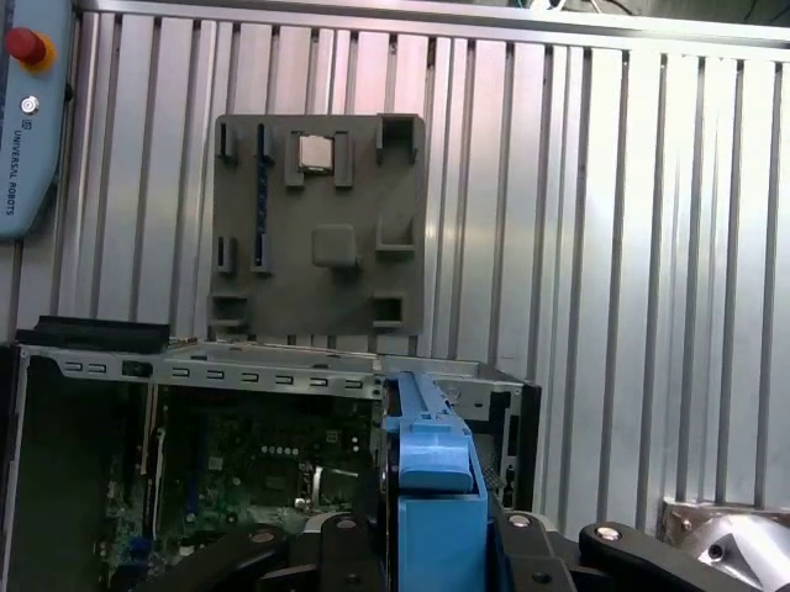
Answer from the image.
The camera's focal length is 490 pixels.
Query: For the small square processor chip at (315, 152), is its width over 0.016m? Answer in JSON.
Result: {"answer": true}
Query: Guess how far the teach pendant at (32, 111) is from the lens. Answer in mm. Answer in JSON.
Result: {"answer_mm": 452}
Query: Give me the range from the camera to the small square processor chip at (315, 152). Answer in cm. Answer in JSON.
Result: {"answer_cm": 47.2}
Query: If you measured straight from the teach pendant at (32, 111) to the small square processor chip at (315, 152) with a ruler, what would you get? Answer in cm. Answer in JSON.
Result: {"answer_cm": 26.4}
